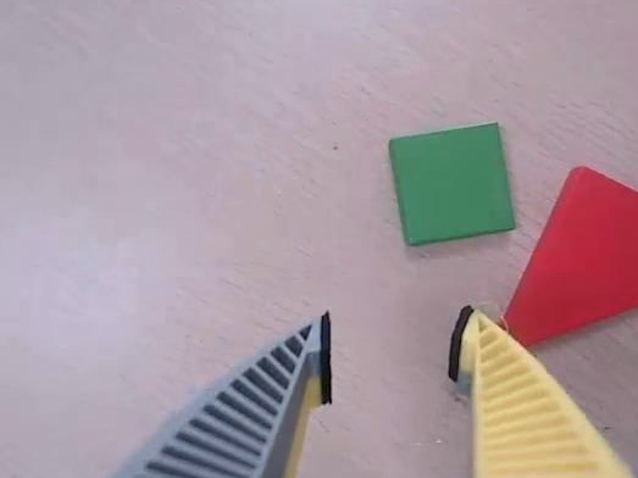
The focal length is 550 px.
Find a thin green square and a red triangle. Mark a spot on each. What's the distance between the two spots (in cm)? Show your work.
Thin green square: at (453, 184), depth ~ 18.0 cm
Red triangle: at (615, 263), depth ~ 18.5 cm
Offset across the image ~ 6.0 cm
Depth offset = 18.5 - 18.0 = 0.5 cm
Total distance = sqrt(offset across the image**2 + depth offset**2) = sqrt(6.0**2 + 0.5**2) = 6.0 cm
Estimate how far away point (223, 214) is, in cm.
18.4
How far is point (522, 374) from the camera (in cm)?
10.9
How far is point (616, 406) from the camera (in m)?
0.19
